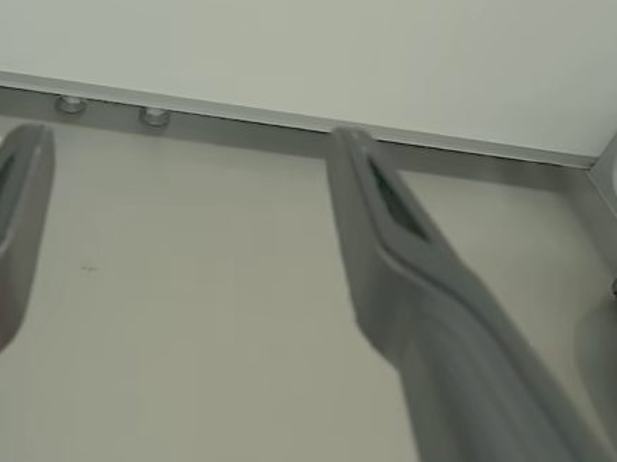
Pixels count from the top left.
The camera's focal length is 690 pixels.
Question: What distance separates the spot at <231, 452> from the camera?
Answer: It's about 565 millimetres away.

Question: How far is the spot at <614, 99> to the spot at <273, 399>?
Answer: Best guess: 504 millimetres.

Question: Pick the nearer of the spot at <120, 226> and the spot at <614, 99>.
Answer: Closer: the spot at <120, 226>

Question: Tell me by how much the spot at <486, 179> is farther from the camera than the spot at <360, 84>.
Answer: Depth difference is 143 millimetres.

Question: Could you tell me how far apart the spot at <486, 179> and the spot at <231, 452> really are?
Answer: Roughly 482 millimetres.

